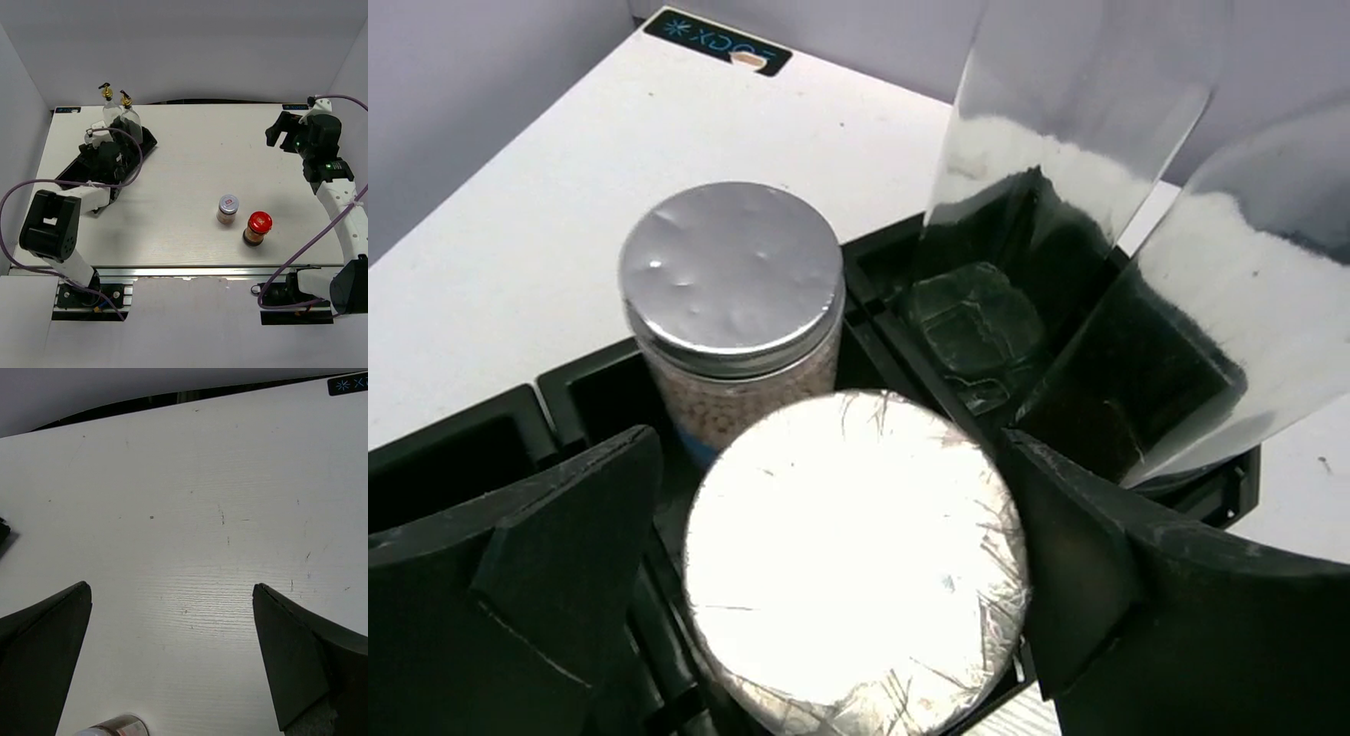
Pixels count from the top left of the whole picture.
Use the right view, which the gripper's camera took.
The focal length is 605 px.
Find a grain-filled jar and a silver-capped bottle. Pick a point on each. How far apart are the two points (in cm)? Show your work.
Grain-filled jar: at (732, 307), depth: about 14.8 cm
Silver-capped bottle: at (856, 567), depth: about 10.2 cm
Offset across the image: about 5.8 cm
Depth offset = 14.8 - 10.2 = 4.6 cm
Total distance = sqrt(offset across the image^2 + depth offset^2) = sqrt(5.8^2 + 4.6^2) = 7.4 cm
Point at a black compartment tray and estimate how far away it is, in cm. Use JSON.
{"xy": [445, 438], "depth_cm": 19.9}
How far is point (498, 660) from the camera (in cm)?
8.2
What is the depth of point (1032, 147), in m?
0.182
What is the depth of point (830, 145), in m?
0.397
